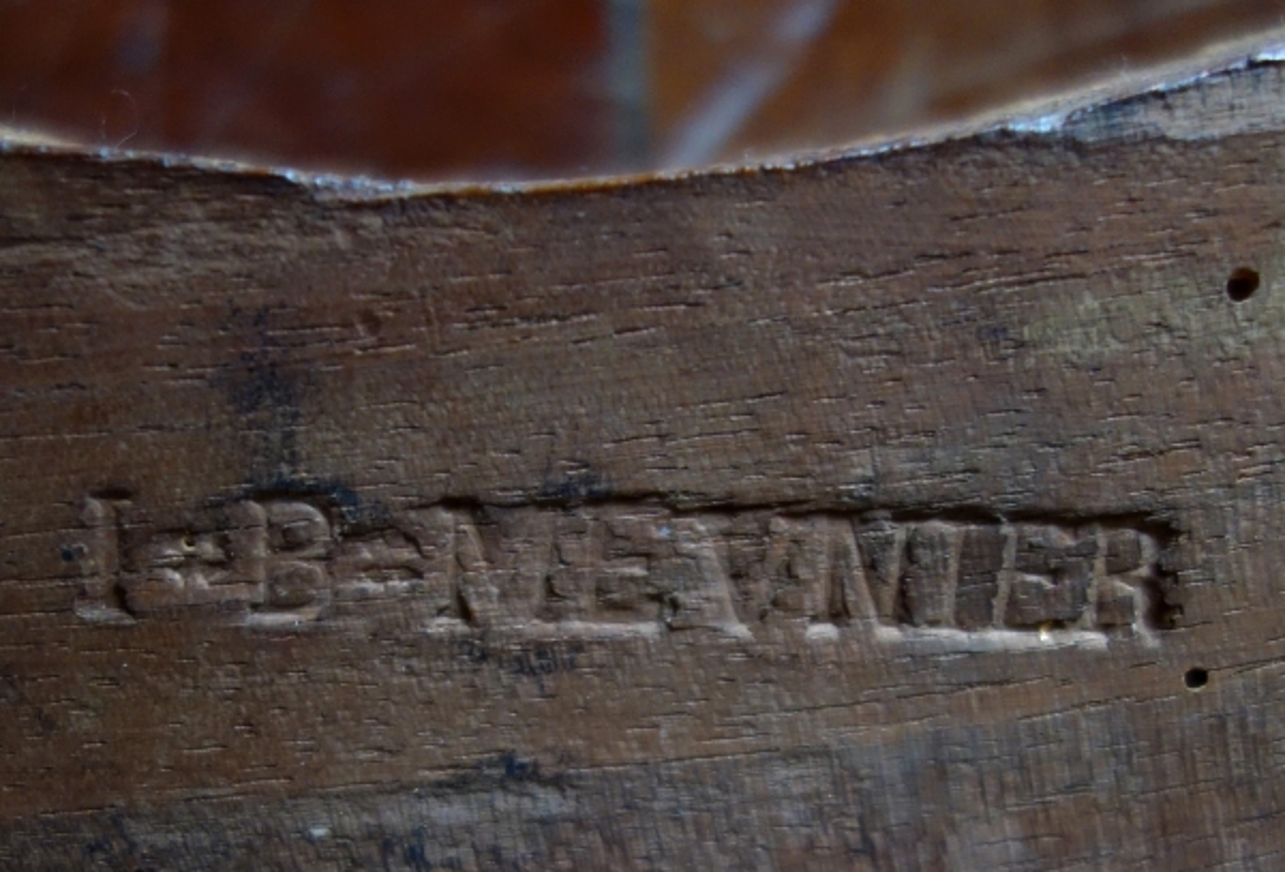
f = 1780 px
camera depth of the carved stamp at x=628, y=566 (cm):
6.4
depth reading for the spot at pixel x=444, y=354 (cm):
6.2
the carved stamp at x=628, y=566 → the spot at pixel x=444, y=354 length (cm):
1.0
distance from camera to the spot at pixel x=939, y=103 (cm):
6.1
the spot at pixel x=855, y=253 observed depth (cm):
6.2
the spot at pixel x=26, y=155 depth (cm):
6.0
